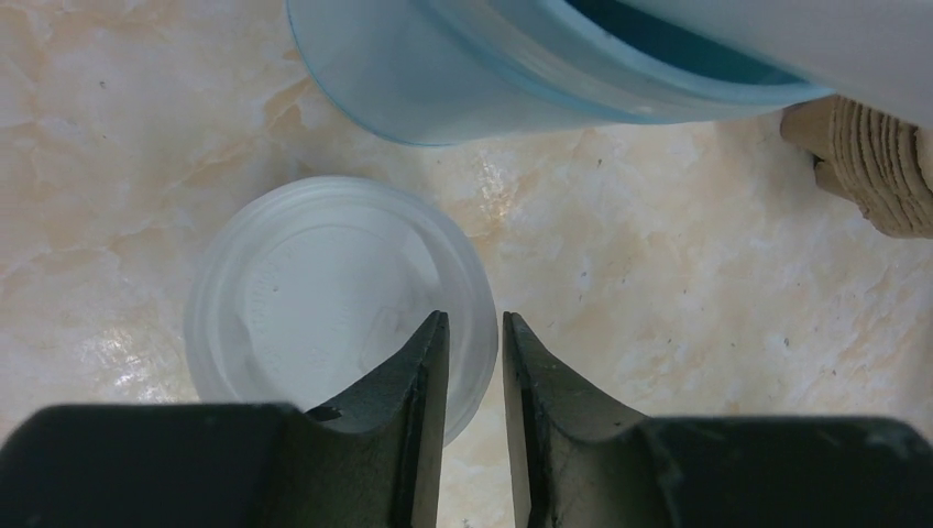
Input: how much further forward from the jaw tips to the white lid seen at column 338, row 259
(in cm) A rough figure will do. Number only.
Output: 2
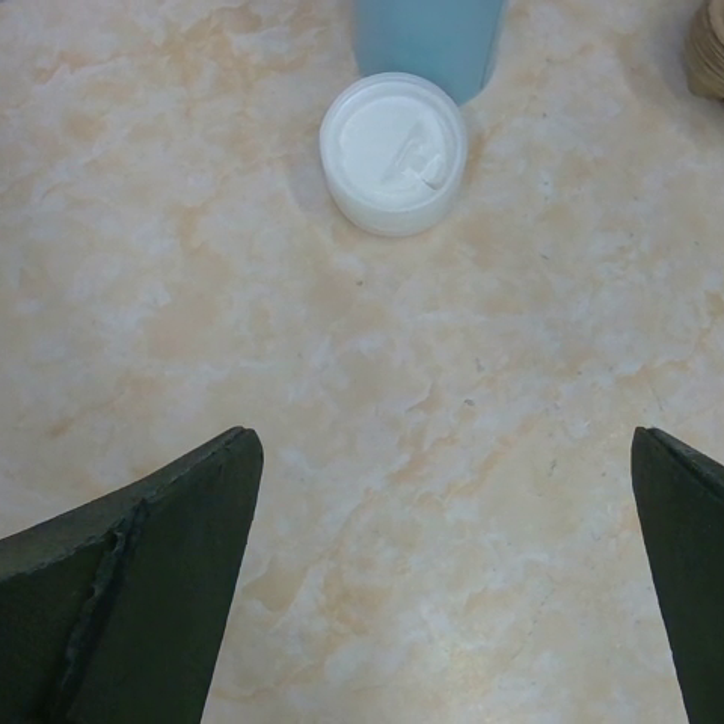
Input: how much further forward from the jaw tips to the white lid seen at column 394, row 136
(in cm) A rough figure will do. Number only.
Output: 30
